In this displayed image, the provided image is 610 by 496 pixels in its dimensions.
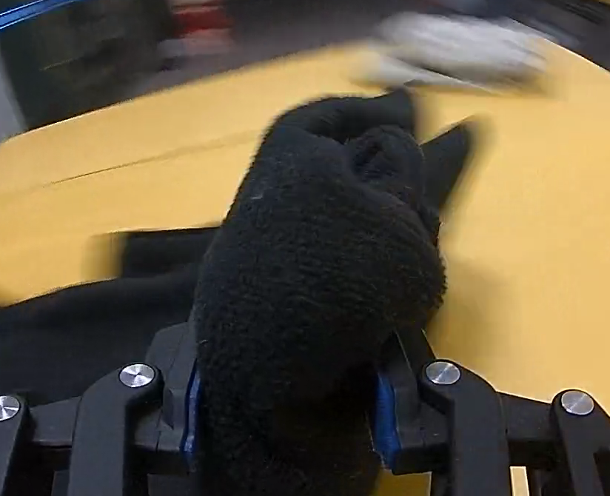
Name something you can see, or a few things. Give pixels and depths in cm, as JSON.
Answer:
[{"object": "fleece", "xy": [317, 253], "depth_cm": 9.2}]

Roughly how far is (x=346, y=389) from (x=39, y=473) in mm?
66

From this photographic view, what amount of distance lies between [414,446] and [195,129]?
0.773 m

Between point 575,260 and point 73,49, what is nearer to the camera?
point 575,260

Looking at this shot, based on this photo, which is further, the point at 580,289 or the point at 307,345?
the point at 580,289

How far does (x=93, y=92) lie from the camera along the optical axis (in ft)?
10.626

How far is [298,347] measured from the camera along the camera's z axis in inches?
3.51

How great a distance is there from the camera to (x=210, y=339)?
93 millimetres

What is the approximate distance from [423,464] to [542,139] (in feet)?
1.760

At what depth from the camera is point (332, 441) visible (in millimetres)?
98

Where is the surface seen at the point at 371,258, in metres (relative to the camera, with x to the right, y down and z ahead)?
(0.014, 0.002, 0.094)

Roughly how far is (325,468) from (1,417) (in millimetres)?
70

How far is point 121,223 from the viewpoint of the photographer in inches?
22.14

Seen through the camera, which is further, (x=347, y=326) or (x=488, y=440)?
(x=347, y=326)

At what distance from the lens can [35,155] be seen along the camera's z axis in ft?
2.937

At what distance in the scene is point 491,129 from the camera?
1.809 ft

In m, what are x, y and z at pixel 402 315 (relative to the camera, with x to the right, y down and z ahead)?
(0.021, 0.015, 0.098)

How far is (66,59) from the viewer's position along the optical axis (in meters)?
2.854
